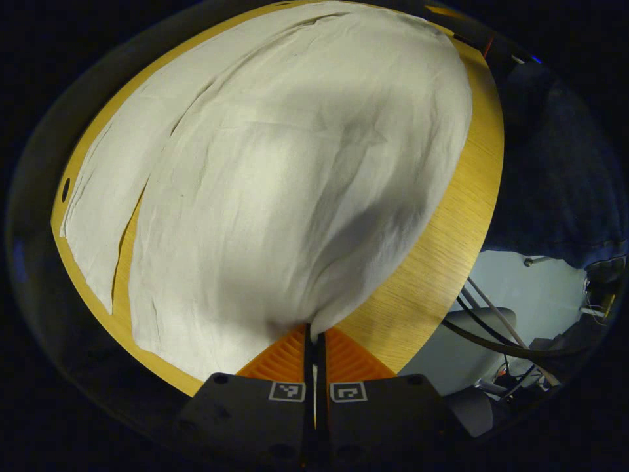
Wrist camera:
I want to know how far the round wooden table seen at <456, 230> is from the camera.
Measured from the camera, the round wooden table seen at <456, 230> is 12 cm away.
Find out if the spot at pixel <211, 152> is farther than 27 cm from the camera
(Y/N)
N
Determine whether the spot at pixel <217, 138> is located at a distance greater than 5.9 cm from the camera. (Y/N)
Y
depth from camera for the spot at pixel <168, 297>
In camera coordinates, the spot at pixel <168, 297> has a depth of 14 cm.
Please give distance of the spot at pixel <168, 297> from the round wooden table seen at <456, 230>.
A string stretched from the spot at pixel <168, 297> to the round wooden table seen at <456, 230> would measure 23 cm.
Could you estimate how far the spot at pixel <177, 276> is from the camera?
The distance between the lens and the spot at pixel <177, 276> is 13 cm.
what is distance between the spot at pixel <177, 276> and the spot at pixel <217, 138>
The direct distance between the spot at pixel <177, 276> and the spot at pixel <217, 138> works out to 12 cm.
